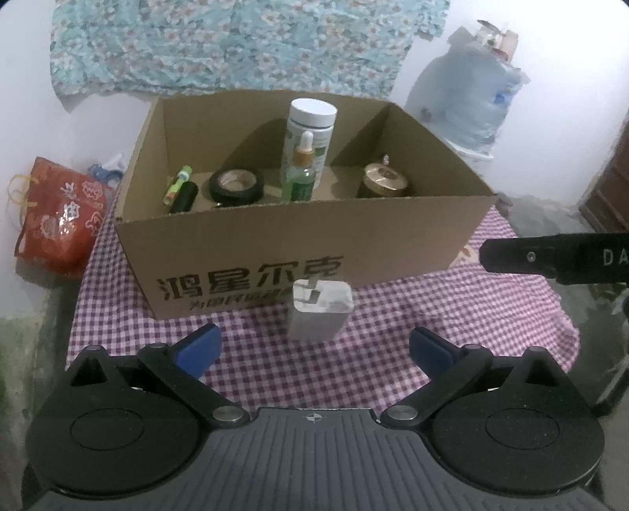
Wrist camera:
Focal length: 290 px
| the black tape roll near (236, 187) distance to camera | 31.1 cm |
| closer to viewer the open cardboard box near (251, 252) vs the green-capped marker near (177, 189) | the open cardboard box |
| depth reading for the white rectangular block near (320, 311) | 18.7 cm |
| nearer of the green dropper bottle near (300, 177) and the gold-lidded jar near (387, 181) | the green dropper bottle |
